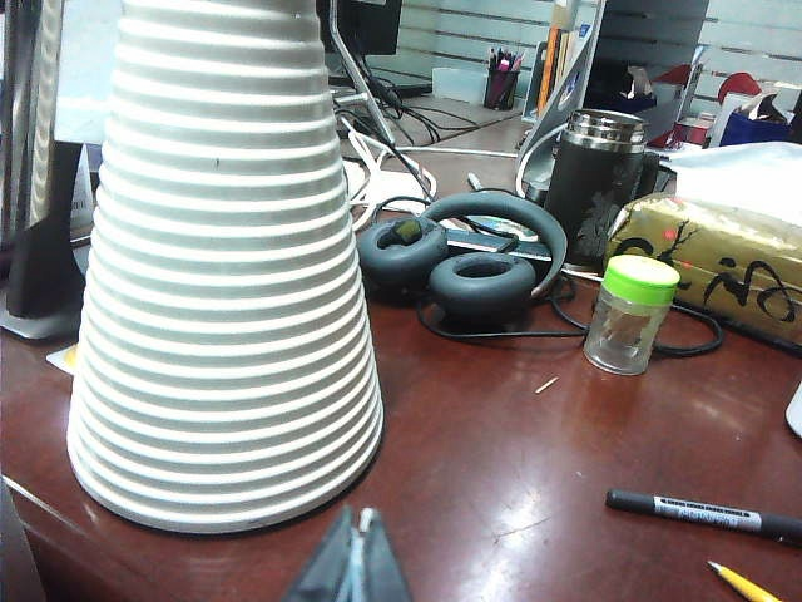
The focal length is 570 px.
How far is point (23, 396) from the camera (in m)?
0.332
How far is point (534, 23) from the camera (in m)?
1.574
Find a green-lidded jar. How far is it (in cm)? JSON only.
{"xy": [639, 285], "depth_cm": 40.0}
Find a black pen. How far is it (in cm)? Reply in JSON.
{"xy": [778, 527], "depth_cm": 29.9}
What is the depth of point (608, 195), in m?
0.569
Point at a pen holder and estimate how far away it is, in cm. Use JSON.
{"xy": [499, 90], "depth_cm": 155.7}
